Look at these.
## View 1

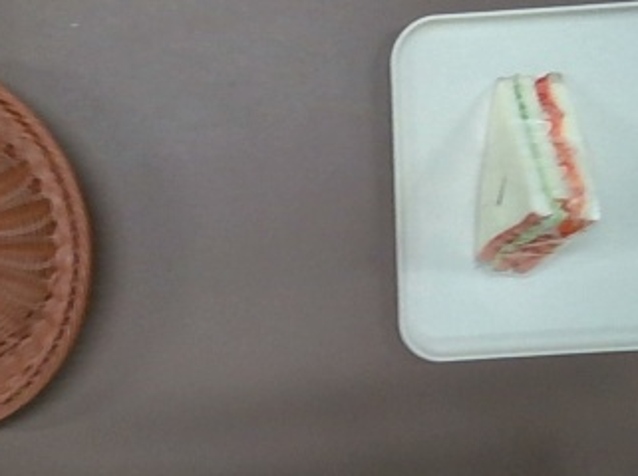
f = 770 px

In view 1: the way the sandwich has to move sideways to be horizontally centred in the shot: left.
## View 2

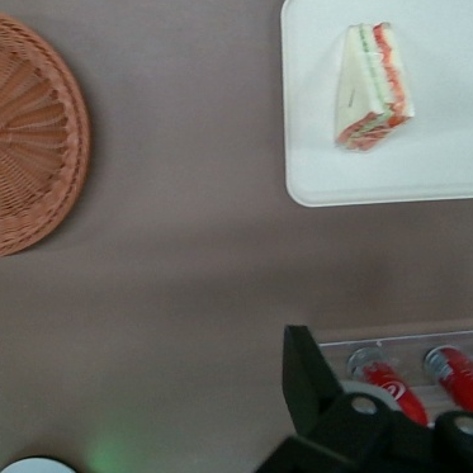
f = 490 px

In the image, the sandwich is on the right.
